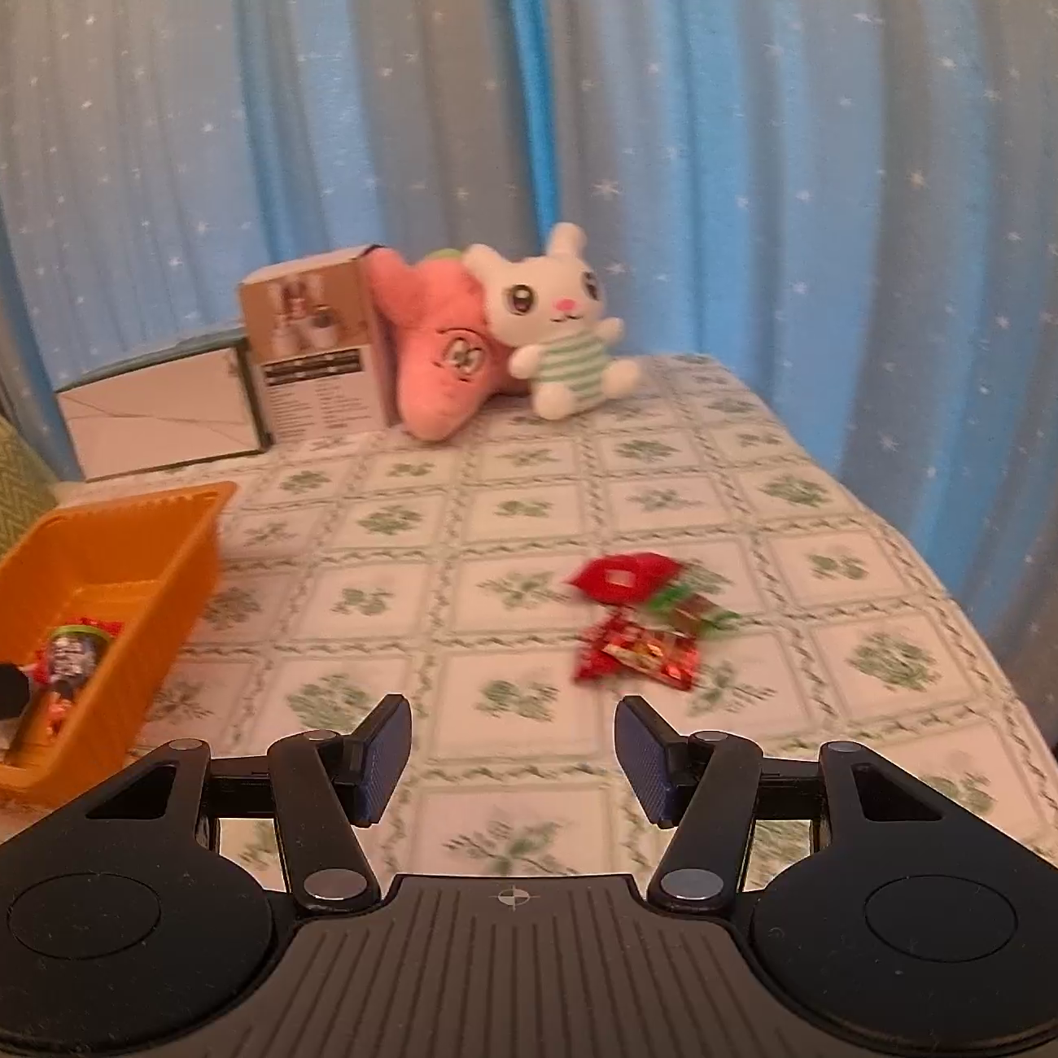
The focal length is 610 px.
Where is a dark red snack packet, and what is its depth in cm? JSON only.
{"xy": [611, 578], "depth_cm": 34.0}
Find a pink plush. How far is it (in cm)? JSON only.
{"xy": [453, 365], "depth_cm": 56.3}
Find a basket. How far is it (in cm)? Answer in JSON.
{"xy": [141, 560], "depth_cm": 41.8}
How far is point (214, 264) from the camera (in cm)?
82.7
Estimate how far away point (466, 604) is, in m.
0.363
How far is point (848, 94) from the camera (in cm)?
49.4
